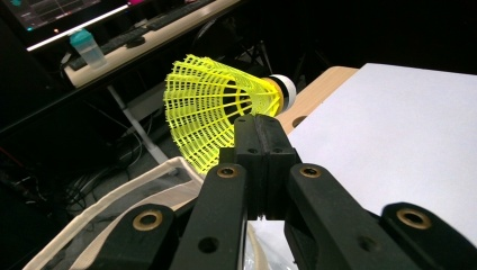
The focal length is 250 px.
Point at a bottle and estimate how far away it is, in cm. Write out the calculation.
Position in the image: (87, 47)
Endpoints: (80, 56), (95, 43)
Span in pixels = sqrt((95 - 80)**2 + (56 - 43)**2) = 20 px
True span ~ 8.9 cm
Depth = focal length * true span / span in pixels = 250 * 8.9 / 20 = 111.2 cm
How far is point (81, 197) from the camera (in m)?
1.610
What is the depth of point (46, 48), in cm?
129.6
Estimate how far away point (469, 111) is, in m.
0.416
